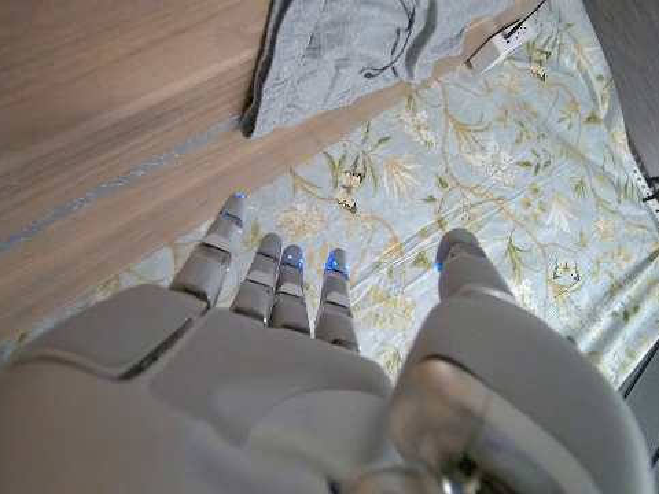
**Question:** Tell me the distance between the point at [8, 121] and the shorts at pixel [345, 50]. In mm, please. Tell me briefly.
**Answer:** Close to 246 millimetres.

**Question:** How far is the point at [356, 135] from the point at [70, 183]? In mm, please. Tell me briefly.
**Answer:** roughly 524 millimetres

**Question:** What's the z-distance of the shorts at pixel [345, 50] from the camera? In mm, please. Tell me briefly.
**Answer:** Roughly 286 millimetres.

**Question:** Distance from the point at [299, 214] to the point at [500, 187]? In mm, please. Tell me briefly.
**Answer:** approx 498 millimetres

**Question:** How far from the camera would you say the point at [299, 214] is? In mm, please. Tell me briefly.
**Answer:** About 589 millimetres.

